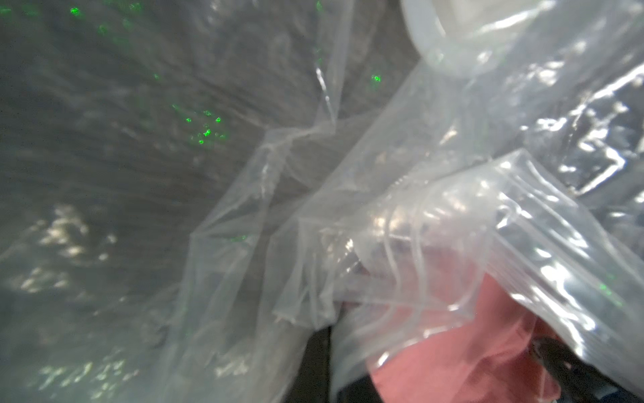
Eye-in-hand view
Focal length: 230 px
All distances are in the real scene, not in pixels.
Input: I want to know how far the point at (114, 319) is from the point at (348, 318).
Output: 7.7 centimetres
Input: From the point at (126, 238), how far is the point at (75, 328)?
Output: 2.9 centimetres
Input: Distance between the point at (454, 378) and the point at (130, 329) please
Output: 18.4 centimetres
